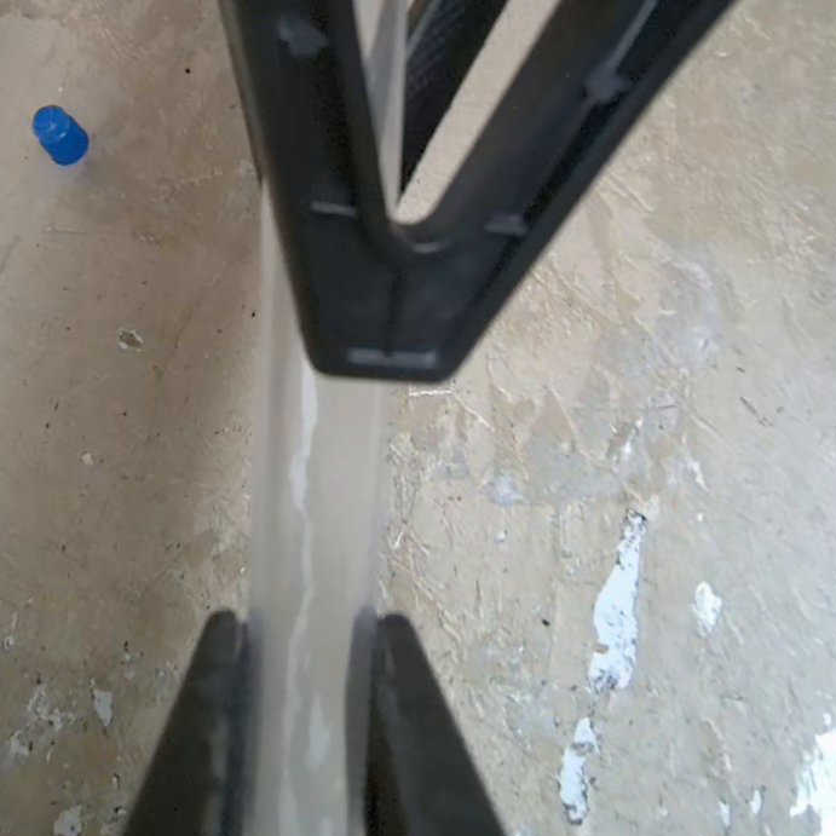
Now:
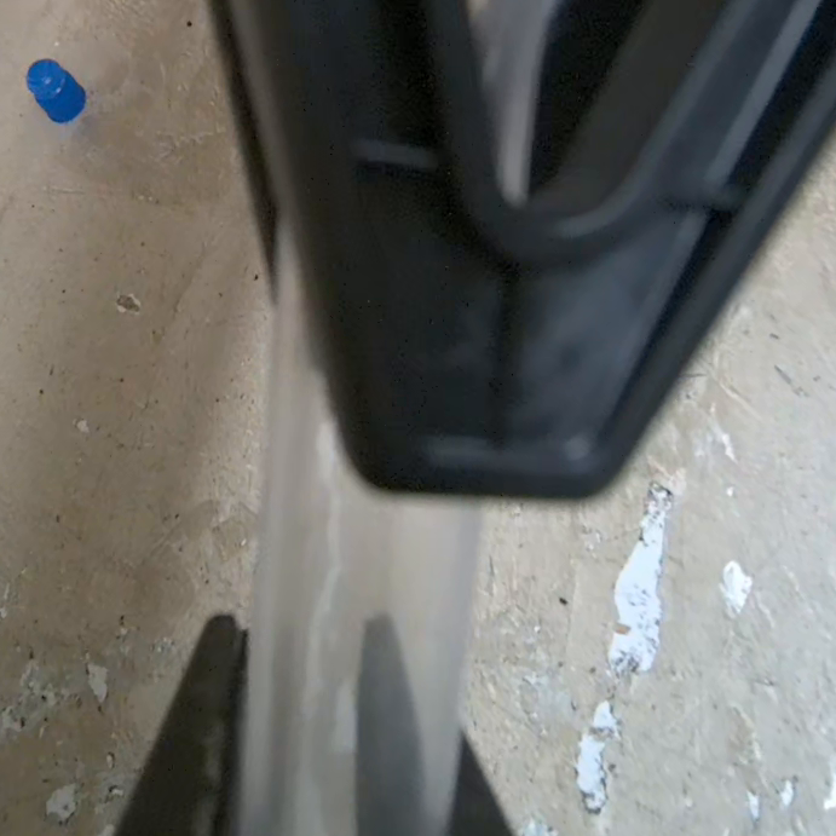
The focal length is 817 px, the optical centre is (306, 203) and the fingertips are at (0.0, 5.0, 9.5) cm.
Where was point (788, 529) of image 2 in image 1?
[754, 552]
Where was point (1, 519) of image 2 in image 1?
[9, 549]
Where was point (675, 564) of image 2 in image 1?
[650, 586]
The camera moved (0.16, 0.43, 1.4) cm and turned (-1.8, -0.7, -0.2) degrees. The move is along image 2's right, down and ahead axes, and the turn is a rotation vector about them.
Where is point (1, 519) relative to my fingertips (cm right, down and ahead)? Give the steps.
Same point in image 1: (9, 549)
Lens distortion: small
With the camera's turn undone = (9, 549) rotated by (1.8, 0.7, 0.2) degrees = (23, 517)
Shift in x = 23 - 1 = 22 px
Pixels from centre = 23 - 306 = -283 px
Depth = (focal length × move right - pixels from centre × move ahead) / shift = (817 × 0.16 - (-283) × 1.4) / 22 = (130.72 - (-396.2)) / 22 = 526.92 / 22 = 24.0 cm
Right of the camera ≈ -9.0 cm
Down from the camera ≈ 8.7 cm
Offset = (right, down, depth) - fingertips = (-9.0, 8.7, 24.0) - (0.0, 5.0, 9.5) = (-9.0, 3.7, 14.5) cm
Would closing now pinch that exact spot? no
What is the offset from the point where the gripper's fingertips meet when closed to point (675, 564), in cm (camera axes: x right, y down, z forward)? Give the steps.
Same point in image 1: (650, 586)
Lens distortion: small
With the camera's turn undone = (650, 586) rotated by (1.8, 0.7, 0.2) degrees = (656, 558)
Shift in x = 656 - 675 = -19 px
Pixels from centre = 656 - 306 = 350 px
Depth = (focal length × move right - pixels from centre × move ahead) / shift = (817 × 0.16 - 350 × 1.4) / (-19) = (130.72 - 490) / (-19) = -359.28 / (-19) = 18.9 cm
Right of the camera ≈ 8.6 cm
Down from the camera ≈ 7.8 cm
Offset = (right, down, depth) - fingertips = (8.6, 7.8, 18.9) - (0.0, 5.0, 9.5) = (8.6, 2.8, 9.4) cm
Would closing now pinch that exact spot? no
